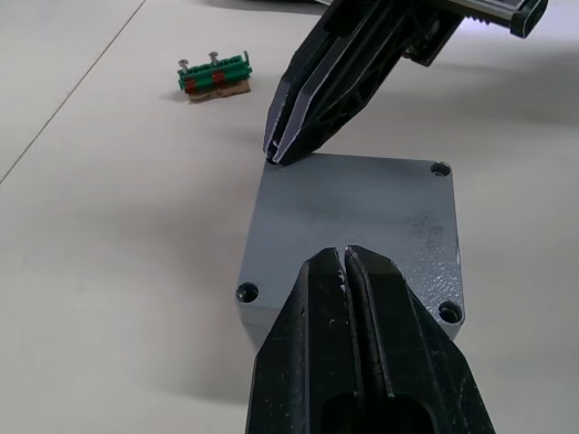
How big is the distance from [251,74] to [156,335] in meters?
0.196

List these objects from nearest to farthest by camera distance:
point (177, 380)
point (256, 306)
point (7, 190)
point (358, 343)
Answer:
point (358, 343) < point (256, 306) < point (177, 380) < point (7, 190)

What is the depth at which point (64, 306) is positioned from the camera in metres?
0.215

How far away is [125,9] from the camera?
1.247 feet

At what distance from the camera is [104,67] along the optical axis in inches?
13.10

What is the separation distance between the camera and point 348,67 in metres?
0.158

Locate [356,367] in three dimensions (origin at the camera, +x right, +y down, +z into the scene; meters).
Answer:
(0.009, 0.021, 0.060)

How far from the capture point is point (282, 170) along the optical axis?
16.5 centimetres

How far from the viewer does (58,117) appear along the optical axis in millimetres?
302

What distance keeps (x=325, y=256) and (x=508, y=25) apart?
0.117m

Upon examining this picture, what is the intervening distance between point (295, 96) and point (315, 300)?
0.112m

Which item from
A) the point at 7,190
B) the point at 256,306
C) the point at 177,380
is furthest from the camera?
the point at 7,190

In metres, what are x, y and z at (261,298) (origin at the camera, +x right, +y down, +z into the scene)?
(-0.009, 0.026, 0.139)

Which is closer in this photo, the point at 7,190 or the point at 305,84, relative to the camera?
the point at 305,84

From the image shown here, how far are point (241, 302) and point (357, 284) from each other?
2.71 inches

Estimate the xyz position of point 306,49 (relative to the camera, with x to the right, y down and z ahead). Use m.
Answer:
(0.007, -0.064, 0.167)

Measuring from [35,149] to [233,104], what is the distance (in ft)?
0.433

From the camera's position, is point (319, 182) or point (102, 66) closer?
point (319, 182)

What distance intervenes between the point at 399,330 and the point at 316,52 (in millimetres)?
128

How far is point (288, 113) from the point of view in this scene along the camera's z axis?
0.543 feet

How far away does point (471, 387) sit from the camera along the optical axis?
0.059 meters

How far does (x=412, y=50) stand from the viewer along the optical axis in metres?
0.178
